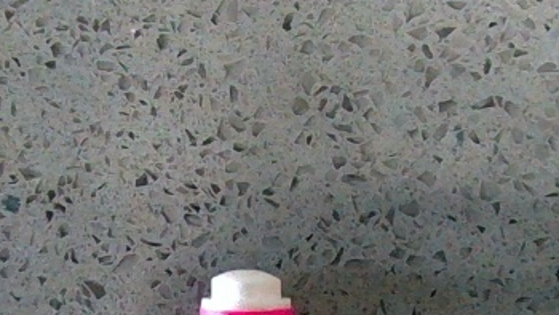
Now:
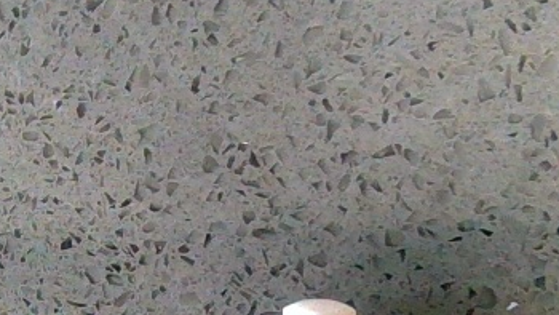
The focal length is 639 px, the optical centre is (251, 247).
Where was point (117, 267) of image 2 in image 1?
[196, 207]
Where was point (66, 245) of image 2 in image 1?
[141, 182]
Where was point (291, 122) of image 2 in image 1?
[388, 67]
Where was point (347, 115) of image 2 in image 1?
[447, 63]
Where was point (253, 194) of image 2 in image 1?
[344, 139]
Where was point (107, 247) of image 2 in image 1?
[186, 185]
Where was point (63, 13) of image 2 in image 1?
out of view
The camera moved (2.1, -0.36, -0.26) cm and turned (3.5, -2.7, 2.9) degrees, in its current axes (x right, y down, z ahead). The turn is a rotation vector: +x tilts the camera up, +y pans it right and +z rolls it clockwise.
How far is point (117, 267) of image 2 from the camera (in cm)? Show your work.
Same point in image 1: (196, 207)
Lens distortion: small
Corrected for the turn = (196, 207) rotated by (-3.5, 2.7, -2.9) degrees = (225, 248)
Disparity in x = 225 − 117 = 108 px
Pixels from centre = 225 − 251 = -26 px
Depth = (focal length × move right − pixels from centre × move ahead) ÷ disparity = (639 × 2.1 − (-26) × (-0.26)) ÷ 108 = (1341.9 − 6.76) ÷ 108 = 1335.14 ÷ 108 = 12.4 cm
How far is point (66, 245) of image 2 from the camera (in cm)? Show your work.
Same point in image 1: (141, 182)
Lens distortion: small
Corrected for the turn = (141, 182) rotated by (-3.5, 2.7, -2.9) degrees = (170, 226)
Disparity in x = 170 − 66 = 104 px
Pixels from centre = 170 − 251 = -81 px
Depth = (focal length × move right − pixels from centre × move ahead) ÷ disparity = (639 × 2.1 − (-81) × (-0.26)) ÷ 104 = (1341.9 − 21.06) ÷ 104 = 1320.84 ÷ 104 = 12.7 cm
